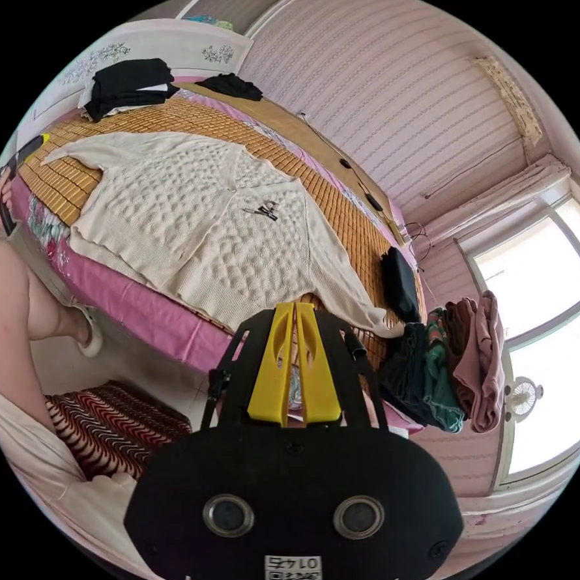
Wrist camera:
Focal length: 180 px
[request] Please tell me whether pixel column 276, row 373 or pixel column 274, row 316 is farther from the camera.
[reply] pixel column 274, row 316
[request] How far off is pixel column 274, row 316 from pixel column 331, row 421 in centimetres? A rough figure will do. Digits only.
[reply] 6
[request] is pixel column 264, row 253 nearer to camera compared to pixel column 331, row 421
Write 1 for yes and 0 for no.
[reply] 0
